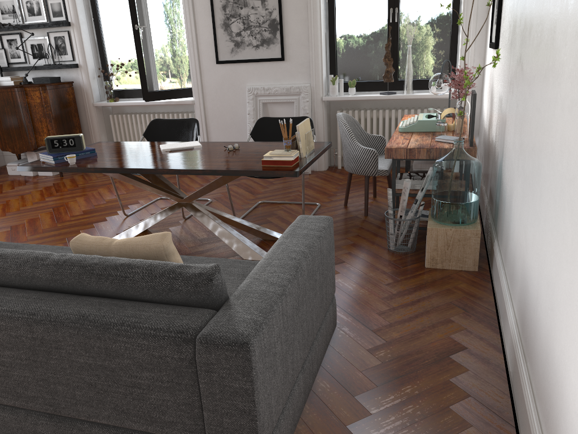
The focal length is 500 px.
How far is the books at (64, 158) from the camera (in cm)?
400.7
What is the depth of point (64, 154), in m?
3.97
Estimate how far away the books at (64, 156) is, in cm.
398.5
